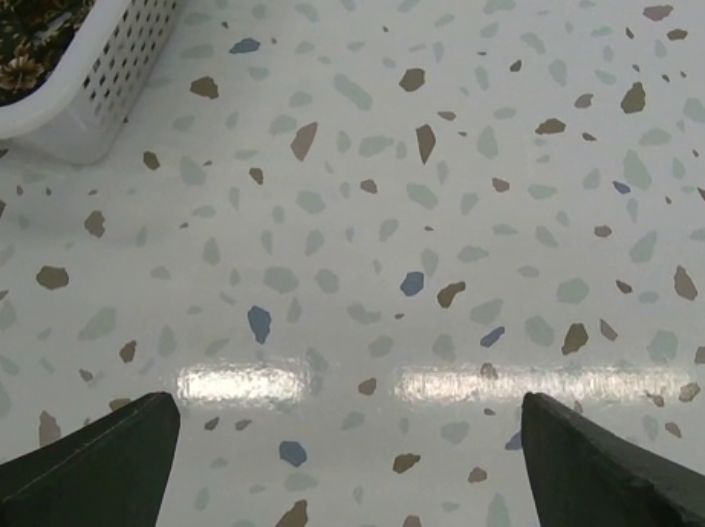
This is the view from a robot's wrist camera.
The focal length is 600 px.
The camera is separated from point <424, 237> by 34.8 centimeters.
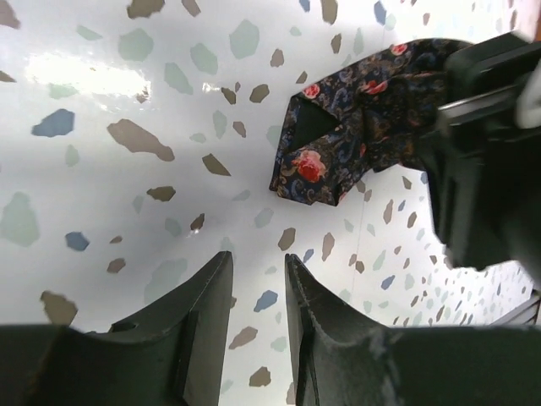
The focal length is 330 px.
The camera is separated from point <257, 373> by 22.0 centimeters.
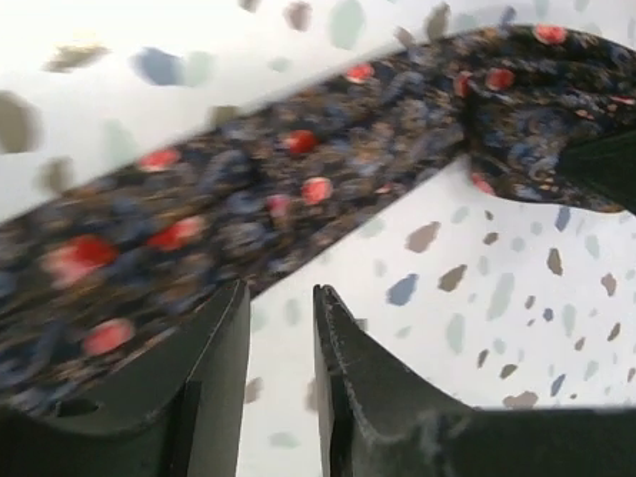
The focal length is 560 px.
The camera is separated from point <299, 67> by 21.0 centimeters.
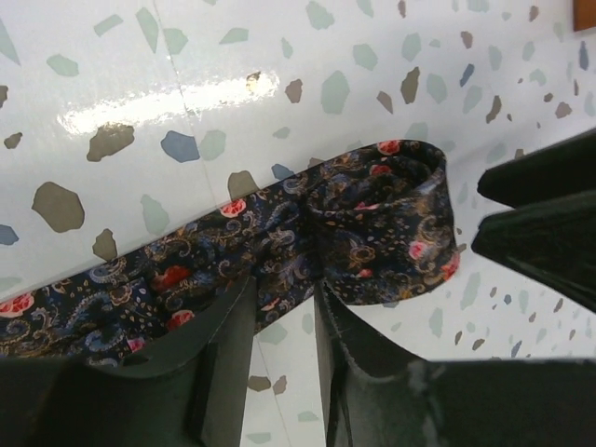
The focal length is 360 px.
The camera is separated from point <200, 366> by 7.1 centimeters.
